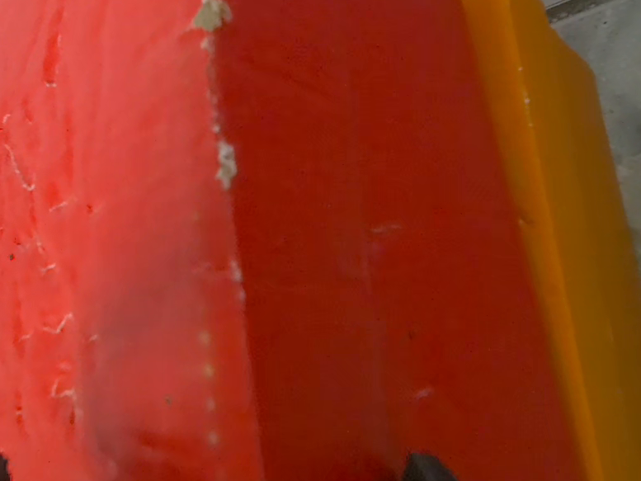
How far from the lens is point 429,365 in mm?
110

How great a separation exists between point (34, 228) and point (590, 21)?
0.276 m

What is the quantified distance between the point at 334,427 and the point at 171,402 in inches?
0.93

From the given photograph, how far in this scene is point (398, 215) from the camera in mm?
112

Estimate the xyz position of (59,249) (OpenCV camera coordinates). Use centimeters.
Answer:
(-5.3, 0.2, 10.5)

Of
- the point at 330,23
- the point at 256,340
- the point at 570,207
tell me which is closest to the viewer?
the point at 256,340

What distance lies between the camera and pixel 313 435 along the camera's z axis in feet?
0.261

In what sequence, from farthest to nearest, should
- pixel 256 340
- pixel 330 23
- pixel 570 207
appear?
pixel 570 207
pixel 330 23
pixel 256 340

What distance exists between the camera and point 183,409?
80 millimetres

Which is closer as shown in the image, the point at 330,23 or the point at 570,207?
the point at 330,23

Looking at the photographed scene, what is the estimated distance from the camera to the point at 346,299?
0.297 ft

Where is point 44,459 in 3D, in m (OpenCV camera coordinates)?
(-0.054, 0.040, 0.106)

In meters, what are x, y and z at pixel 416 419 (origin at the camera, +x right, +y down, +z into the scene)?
(0.015, 0.027, 0.102)

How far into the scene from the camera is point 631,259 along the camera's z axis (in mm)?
263

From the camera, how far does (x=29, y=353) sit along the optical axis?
11.2 cm

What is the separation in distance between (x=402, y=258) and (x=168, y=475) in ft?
0.178

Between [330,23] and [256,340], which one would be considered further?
[330,23]

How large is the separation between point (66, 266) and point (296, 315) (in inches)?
2.01

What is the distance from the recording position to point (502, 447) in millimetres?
129

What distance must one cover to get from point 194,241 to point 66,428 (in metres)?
0.048

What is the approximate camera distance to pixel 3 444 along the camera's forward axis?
0.118m

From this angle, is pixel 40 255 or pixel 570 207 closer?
pixel 40 255

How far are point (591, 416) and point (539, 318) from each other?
0.027 metres
